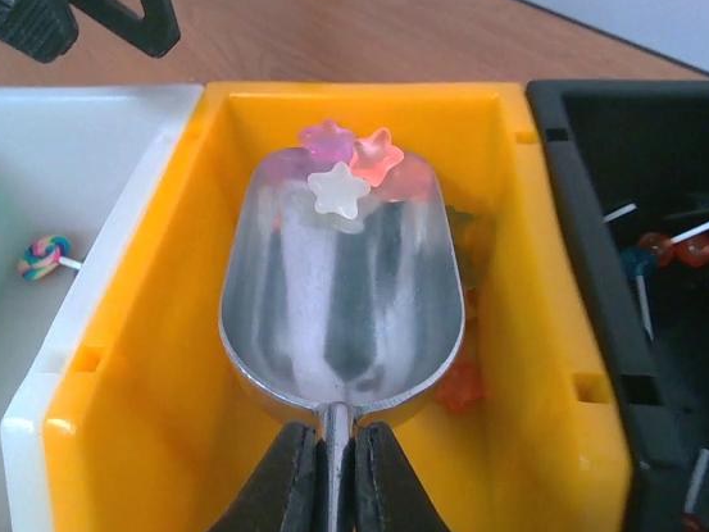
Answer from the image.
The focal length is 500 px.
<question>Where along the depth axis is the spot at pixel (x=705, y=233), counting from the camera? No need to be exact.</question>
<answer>22 centimetres</answer>
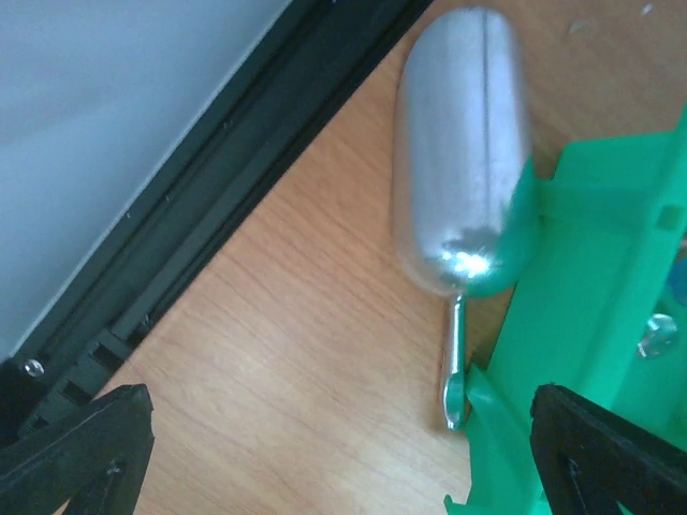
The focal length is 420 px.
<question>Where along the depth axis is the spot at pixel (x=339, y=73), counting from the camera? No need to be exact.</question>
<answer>18 centimetres</answer>
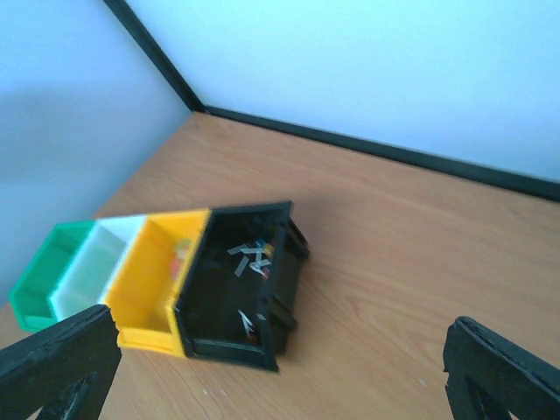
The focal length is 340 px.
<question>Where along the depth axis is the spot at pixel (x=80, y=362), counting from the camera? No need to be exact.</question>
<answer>8 centimetres</answer>
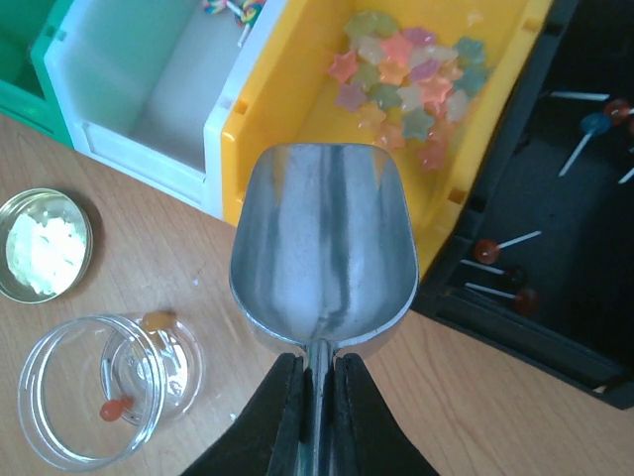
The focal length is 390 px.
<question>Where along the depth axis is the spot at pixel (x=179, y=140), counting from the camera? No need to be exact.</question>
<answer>28 centimetres</answer>
